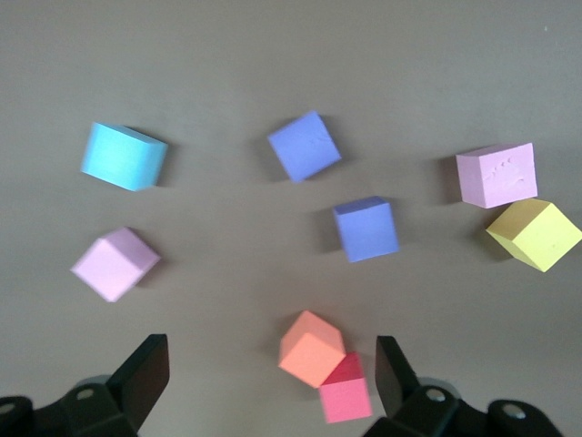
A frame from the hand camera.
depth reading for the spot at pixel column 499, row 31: 420mm.
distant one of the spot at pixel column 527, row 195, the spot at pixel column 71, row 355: The spot at pixel column 71, row 355.
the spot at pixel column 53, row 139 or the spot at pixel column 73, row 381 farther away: The spot at pixel column 73, row 381.
